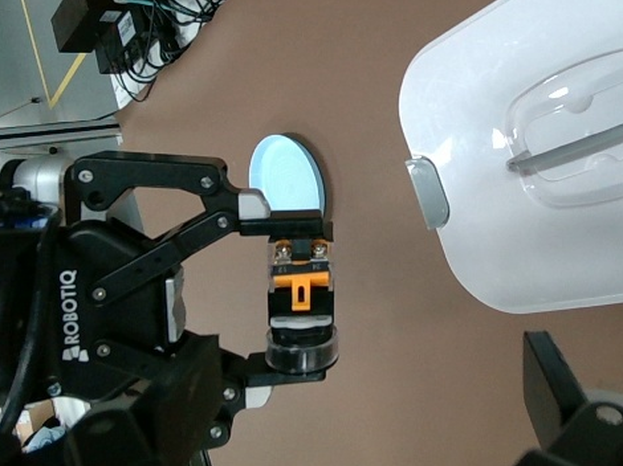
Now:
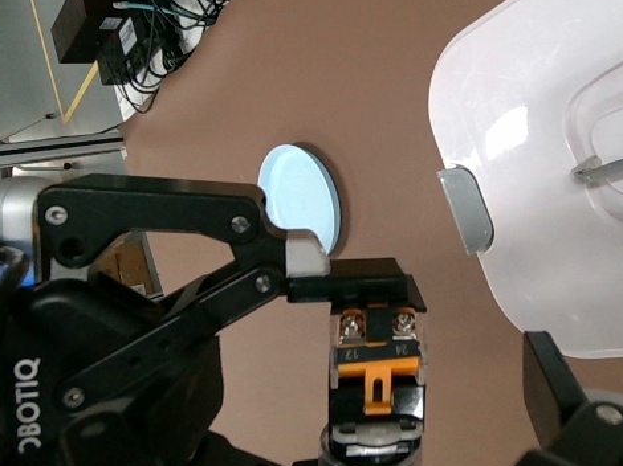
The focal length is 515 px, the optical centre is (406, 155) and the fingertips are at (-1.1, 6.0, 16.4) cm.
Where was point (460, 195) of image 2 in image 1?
[423, 180]
